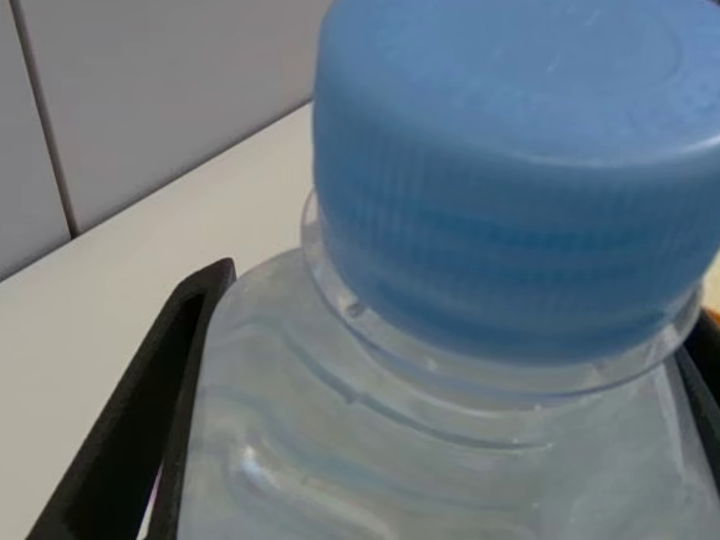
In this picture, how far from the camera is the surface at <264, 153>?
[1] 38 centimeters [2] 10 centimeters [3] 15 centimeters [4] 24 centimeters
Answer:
1
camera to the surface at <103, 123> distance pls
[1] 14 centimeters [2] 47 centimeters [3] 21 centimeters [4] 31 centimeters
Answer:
4
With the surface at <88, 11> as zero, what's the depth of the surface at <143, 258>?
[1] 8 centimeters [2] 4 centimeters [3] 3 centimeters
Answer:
2
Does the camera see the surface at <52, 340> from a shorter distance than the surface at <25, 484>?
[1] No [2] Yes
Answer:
1
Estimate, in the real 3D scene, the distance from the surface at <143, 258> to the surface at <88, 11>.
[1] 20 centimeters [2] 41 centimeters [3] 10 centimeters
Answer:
3
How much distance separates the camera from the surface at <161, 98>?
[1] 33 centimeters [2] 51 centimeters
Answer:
1
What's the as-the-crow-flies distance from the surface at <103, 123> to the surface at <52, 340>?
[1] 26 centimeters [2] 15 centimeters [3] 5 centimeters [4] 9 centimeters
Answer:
4
